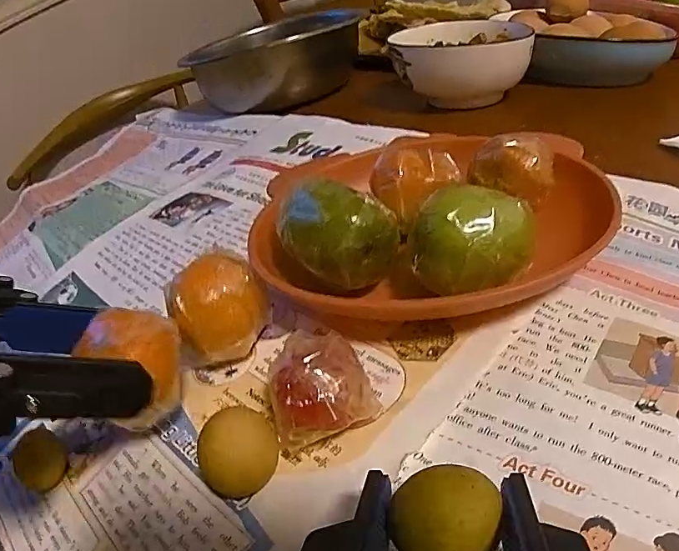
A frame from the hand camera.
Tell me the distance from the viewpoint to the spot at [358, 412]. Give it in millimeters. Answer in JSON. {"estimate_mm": 153}
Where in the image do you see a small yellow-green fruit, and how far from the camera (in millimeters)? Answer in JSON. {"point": [443, 518], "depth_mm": 95}
